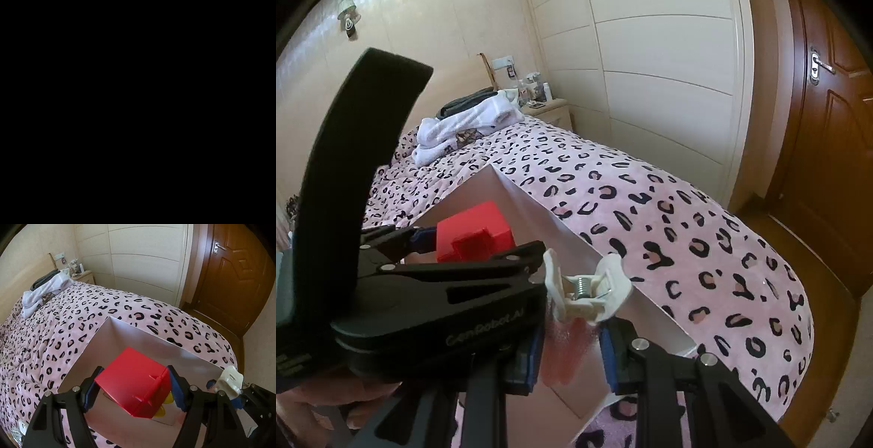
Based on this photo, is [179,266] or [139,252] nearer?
[179,266]

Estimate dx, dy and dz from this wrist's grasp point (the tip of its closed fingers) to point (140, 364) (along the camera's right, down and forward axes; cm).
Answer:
(0.5, -1.2, -3.9)

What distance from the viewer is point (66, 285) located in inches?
25.20

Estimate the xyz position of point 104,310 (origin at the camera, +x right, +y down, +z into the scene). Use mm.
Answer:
(-120, -116, 401)

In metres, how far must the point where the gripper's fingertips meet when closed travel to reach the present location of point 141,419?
0.174

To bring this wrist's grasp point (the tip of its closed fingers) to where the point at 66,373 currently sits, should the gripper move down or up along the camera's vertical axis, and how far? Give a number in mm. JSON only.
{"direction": "down", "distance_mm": 65}

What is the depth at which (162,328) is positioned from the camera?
0.337 metres

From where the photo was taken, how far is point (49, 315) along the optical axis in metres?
0.446

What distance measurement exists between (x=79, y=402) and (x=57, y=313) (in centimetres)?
56.6

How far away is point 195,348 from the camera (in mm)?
304

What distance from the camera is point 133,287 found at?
108.9 centimetres

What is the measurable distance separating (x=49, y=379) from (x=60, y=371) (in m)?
0.058

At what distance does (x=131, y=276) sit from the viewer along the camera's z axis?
984 millimetres

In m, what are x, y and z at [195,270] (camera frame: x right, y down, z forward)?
(0.684, -0.770, 0.867)

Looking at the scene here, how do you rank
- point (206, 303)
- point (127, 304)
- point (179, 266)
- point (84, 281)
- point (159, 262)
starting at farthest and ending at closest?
point (84, 281)
point (206, 303)
point (159, 262)
point (179, 266)
point (127, 304)

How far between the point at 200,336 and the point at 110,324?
345 millimetres

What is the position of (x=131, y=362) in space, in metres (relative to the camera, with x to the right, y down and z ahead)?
(-0.003, 0.021, 0.093)

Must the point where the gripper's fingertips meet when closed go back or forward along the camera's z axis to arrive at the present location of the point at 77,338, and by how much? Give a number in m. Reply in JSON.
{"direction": "forward", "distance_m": 0.196}

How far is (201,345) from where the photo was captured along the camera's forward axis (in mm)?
314

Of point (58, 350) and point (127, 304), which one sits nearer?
point (58, 350)

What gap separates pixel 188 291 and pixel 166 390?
133.8 centimetres

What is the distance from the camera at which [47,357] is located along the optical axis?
0.947ft

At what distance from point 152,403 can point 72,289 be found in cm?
83.2

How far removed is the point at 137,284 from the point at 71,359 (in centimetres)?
101.8

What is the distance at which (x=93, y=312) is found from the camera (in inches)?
15.79

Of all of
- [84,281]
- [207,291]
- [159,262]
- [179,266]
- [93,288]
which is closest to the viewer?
[93,288]

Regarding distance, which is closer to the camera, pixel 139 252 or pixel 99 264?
pixel 139 252
